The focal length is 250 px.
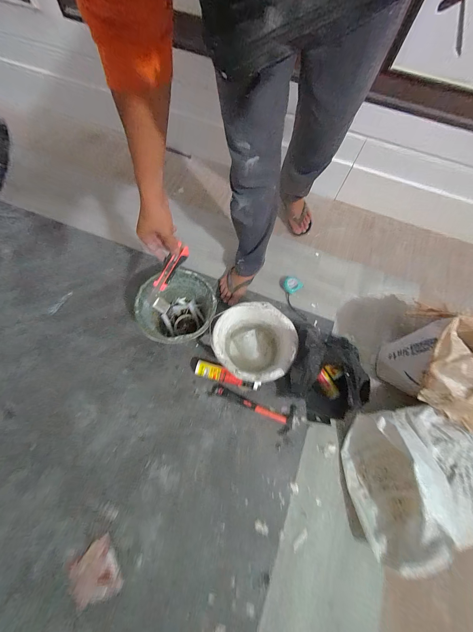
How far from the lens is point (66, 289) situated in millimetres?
968

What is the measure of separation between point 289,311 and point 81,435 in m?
0.824

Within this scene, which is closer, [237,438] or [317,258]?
[237,438]

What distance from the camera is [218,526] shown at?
2.409 feet

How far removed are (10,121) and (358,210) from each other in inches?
64.02

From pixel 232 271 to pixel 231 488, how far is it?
0.725 meters

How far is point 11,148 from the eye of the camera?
110.3 cm

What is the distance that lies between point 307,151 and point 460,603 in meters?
1.283

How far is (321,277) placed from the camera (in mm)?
1075

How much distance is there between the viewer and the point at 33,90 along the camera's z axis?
1.178 m

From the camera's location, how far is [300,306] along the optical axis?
3.340ft

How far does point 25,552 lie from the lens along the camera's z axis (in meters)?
0.689

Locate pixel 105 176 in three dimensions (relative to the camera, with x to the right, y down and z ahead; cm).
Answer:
(-66.8, -71.7, 128.0)

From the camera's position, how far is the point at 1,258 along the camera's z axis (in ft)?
3.270

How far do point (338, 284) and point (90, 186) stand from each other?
4.155 ft

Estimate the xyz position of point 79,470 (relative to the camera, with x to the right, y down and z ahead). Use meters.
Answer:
(-0.465, 0.457, 0.761)

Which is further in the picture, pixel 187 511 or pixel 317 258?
pixel 317 258

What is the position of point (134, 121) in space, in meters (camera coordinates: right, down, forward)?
(-0.155, -0.296, 0.379)

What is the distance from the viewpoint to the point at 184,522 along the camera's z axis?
730 mm

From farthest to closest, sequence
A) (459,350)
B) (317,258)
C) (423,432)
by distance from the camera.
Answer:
(317,258) → (423,432) → (459,350)

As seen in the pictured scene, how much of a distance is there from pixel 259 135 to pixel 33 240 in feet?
3.430

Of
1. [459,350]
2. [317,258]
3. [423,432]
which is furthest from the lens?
[317,258]
